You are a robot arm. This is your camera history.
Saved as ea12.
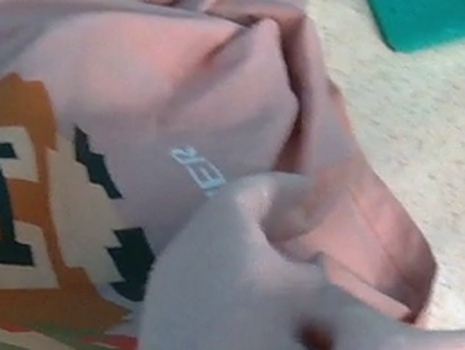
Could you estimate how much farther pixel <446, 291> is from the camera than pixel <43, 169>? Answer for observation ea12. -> Roughly 23.4 centimetres farther from the camera.
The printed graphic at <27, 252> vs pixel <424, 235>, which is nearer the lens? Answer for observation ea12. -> Should be the printed graphic at <27, 252>.
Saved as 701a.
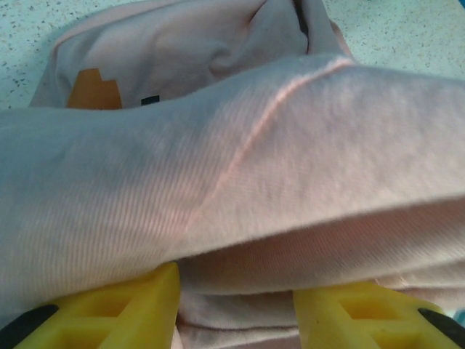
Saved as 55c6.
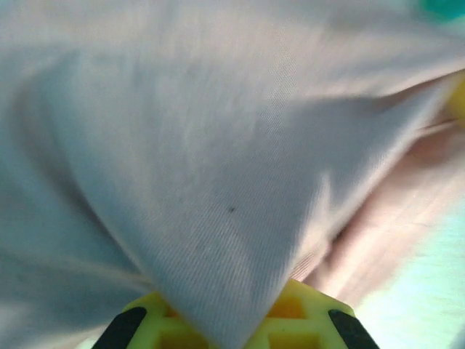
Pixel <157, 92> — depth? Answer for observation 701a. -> About 17.6 centimetres.
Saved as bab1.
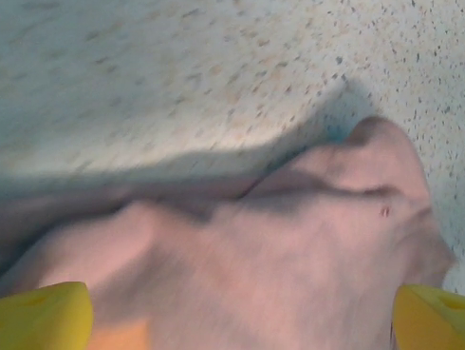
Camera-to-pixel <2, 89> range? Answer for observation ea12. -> Somewhere near 25.0 centimetres.
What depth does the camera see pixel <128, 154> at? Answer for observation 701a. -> I'd say 6.2 centimetres.
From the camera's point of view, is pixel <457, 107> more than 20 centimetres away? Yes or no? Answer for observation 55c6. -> No
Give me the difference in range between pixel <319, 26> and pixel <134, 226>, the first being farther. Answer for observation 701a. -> About 17.2 centimetres further away.
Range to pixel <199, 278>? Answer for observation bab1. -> Pixel <199, 278> sits about 12.6 centimetres away.
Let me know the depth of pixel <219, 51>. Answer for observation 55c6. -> Looks like 16.1 centimetres.
